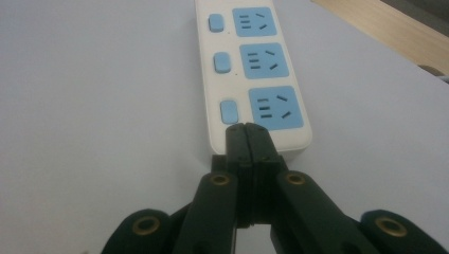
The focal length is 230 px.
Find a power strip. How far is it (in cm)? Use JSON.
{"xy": [251, 88], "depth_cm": 17.0}
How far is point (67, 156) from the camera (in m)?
0.171
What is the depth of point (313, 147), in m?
0.186
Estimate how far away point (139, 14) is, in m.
0.234
